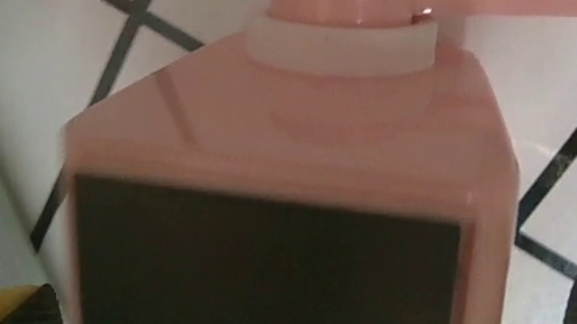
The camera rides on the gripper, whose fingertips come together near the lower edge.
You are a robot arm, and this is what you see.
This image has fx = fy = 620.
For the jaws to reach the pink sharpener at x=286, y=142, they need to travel 0 centimetres to the left, 4 centimetres up and 1 centimetre back.
